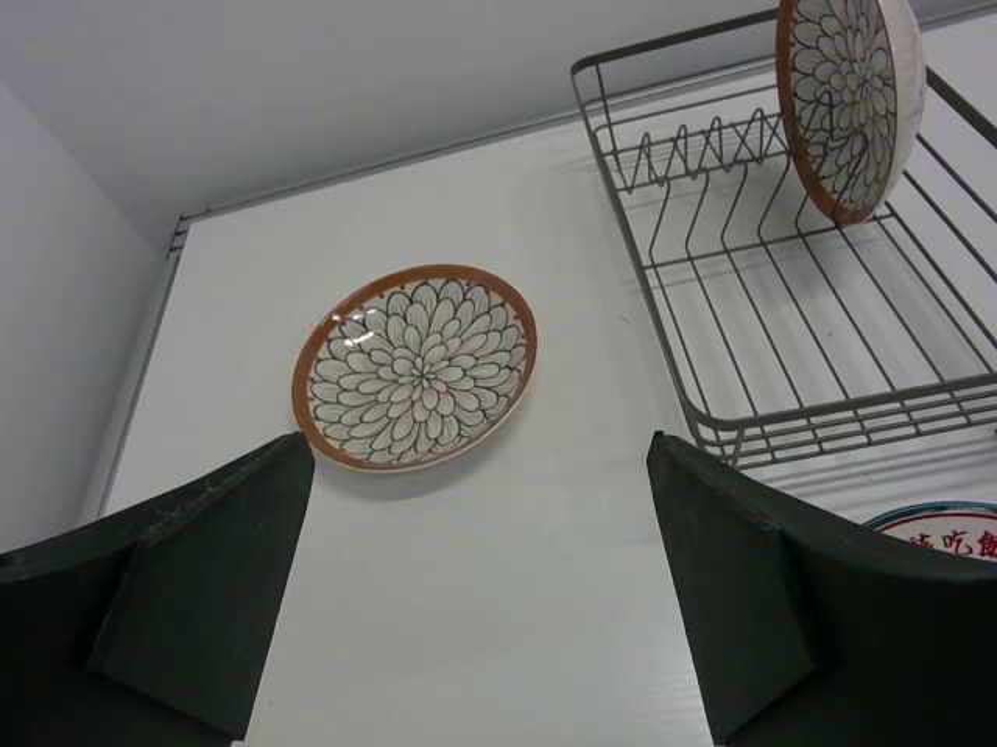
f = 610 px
Input: Would a 13 inches advance of the TCP along its approach vector fall short of the round petal-patterned plate near x=413, y=369? Write 1 for yes and 0 for no.
Output: 0
Input: Is the round petal-patterned plate near x=413, y=369 leftward or rightward of the gripper? Reply in plain English.
Output: To bring the tool in line with the round petal-patterned plate near x=413, y=369, nudge it left.
